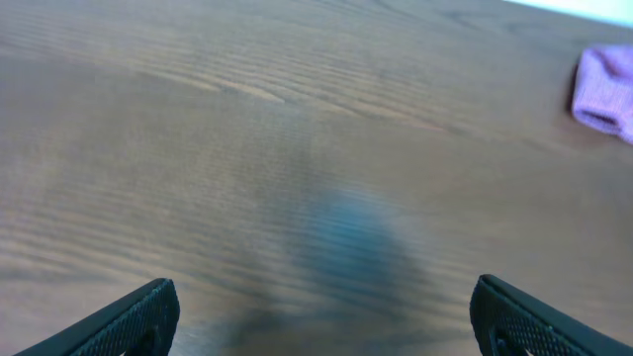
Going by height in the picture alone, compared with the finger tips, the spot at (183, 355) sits lower.
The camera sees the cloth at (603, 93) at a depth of 0.341 m.
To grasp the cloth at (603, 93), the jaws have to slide right.
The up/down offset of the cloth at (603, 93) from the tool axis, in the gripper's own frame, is 0.004 m up.
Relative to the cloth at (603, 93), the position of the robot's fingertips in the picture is lower.
